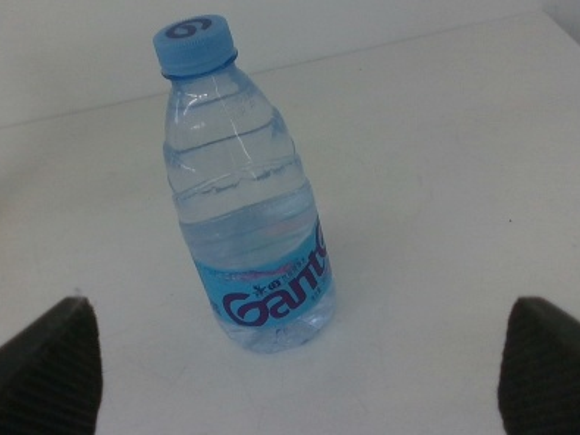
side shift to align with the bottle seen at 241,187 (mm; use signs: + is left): 16
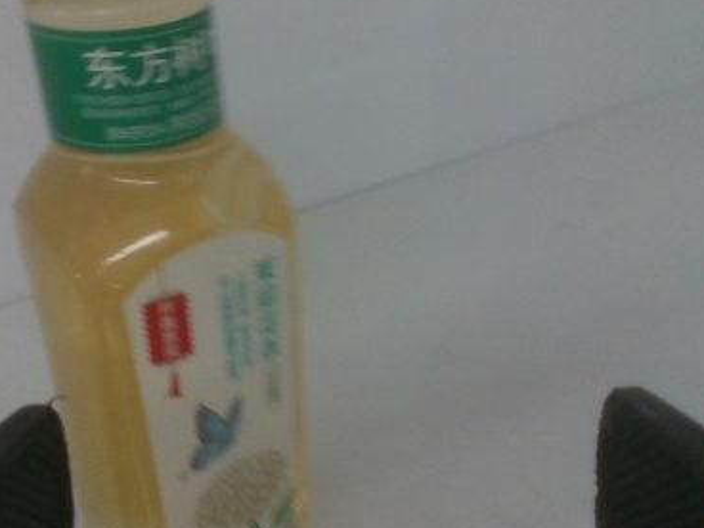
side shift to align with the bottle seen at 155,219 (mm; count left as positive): 36
